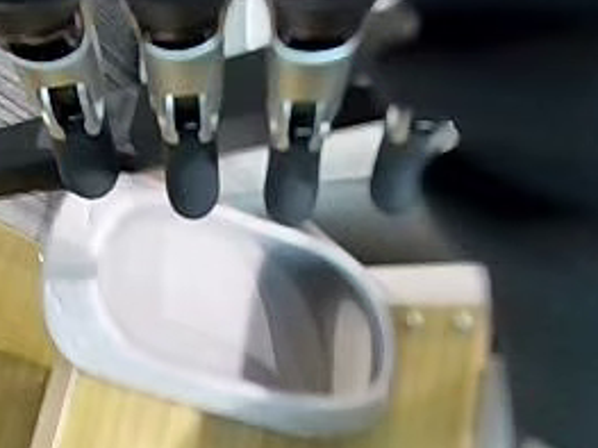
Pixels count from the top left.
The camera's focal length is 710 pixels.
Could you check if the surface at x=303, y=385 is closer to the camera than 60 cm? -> Yes
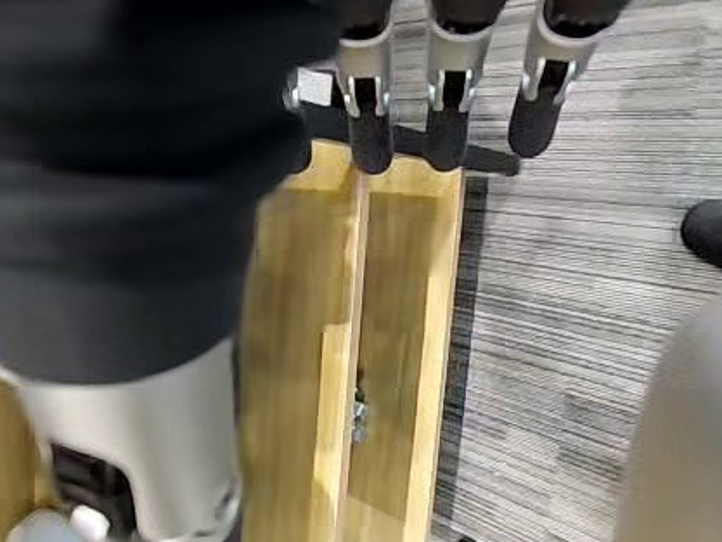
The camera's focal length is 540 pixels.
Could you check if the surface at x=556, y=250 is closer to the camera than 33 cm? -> No
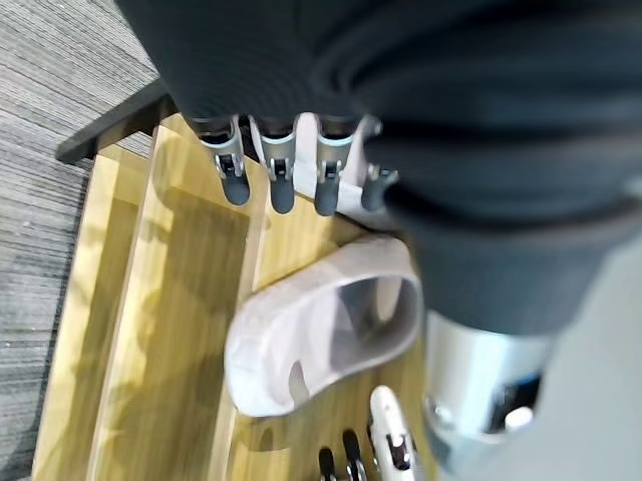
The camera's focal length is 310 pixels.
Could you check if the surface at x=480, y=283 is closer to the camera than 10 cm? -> Yes
